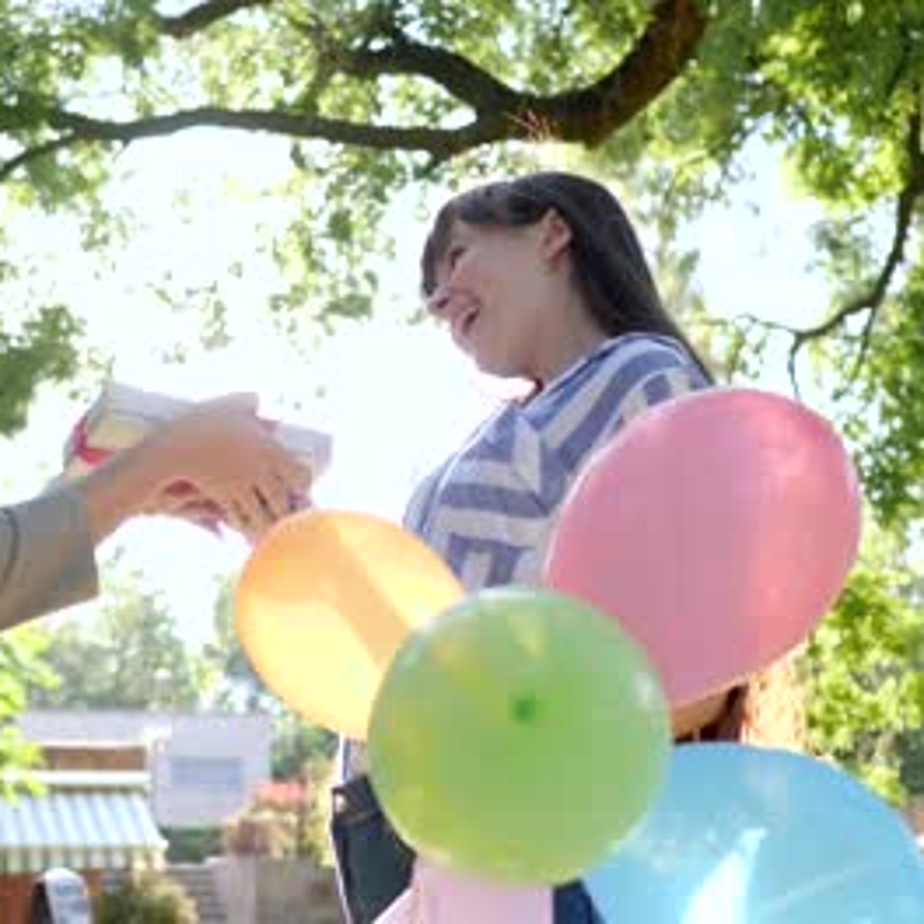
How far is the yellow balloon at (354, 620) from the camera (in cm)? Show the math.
Edge pixels: (395, 523), (275, 696)
Real span ~ 18.9 cm
Span in the image = sqrt((395 - 275)**2 + (696 - 523)**2) = 211 px
Focal length ~ 1980 px
Distance = focal length * real span / span in the image = 1980 * 18.9 / 211 = 177.4 cm
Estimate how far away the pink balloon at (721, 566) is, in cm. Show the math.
Edge pixels: (822, 415), (622, 626)
Real span ~ 24.1 cm
Span in the image = sqrt((822 - 622)**2 + (626 - 415)**2) = 291 px
Distance = focal length * real span / span in the image = 1980 * 24.1 / 291 = 164.0 cm
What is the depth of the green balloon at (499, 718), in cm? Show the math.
Edge pixels: (367, 735), (672, 735)
Real span ~ 21.7 cm
Span in the image = 672 - 367 = 305 px
Distance = focal length * real span / span in the image = 1980 * 21.7 / 305 = 140.9 cm
